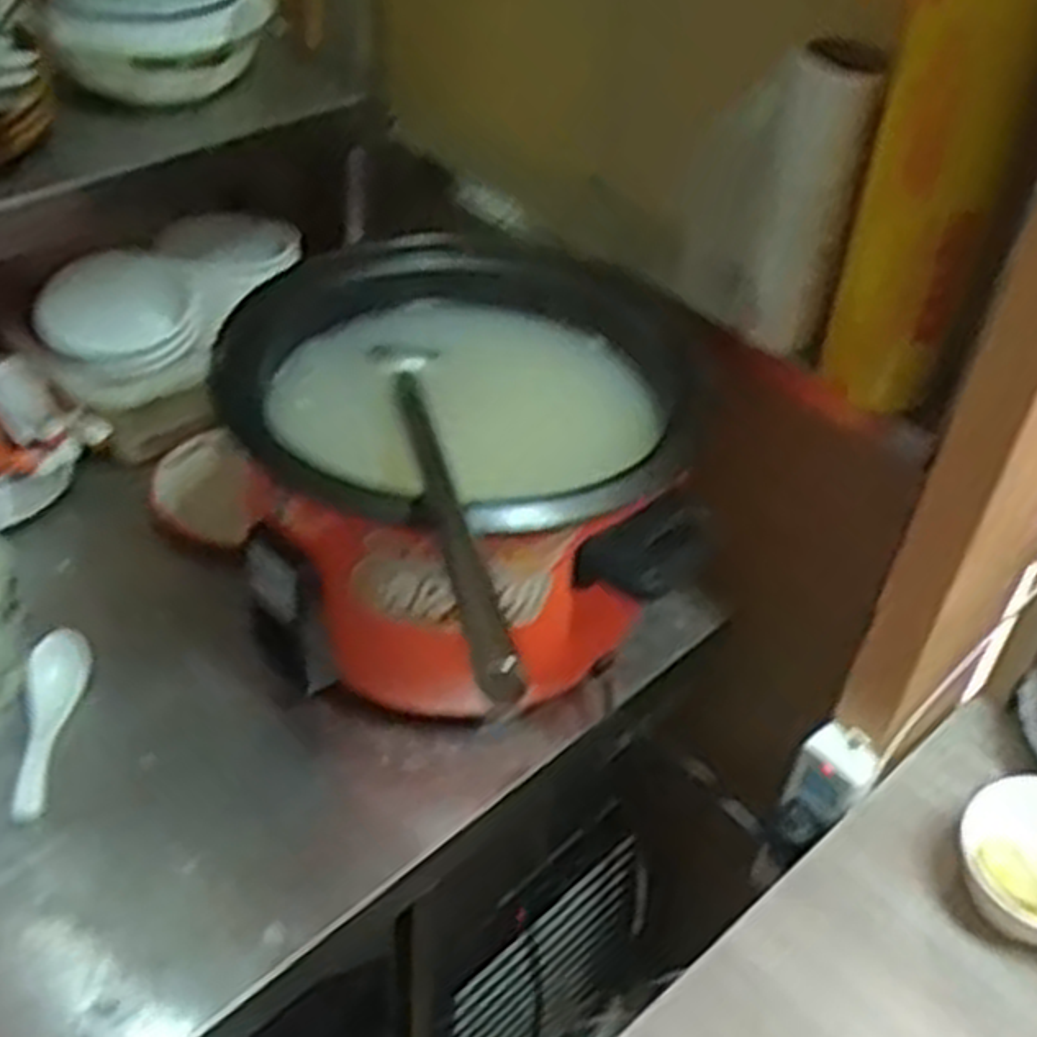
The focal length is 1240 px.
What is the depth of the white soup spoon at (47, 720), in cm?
85.8
